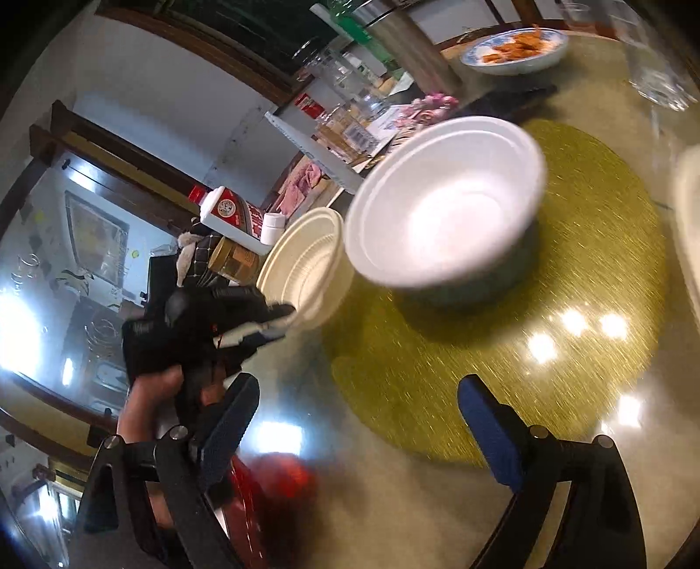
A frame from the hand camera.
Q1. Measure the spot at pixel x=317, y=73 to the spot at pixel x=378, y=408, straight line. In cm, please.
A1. ~52.5 cm

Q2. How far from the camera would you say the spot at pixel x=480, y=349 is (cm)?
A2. ~16.1 cm

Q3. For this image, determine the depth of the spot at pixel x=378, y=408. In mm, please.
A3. ~198 mm

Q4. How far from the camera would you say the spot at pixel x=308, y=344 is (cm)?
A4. ~32.7 cm

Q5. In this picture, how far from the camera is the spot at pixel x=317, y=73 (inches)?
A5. ~13.9 in

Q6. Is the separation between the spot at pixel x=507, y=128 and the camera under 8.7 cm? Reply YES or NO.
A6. NO

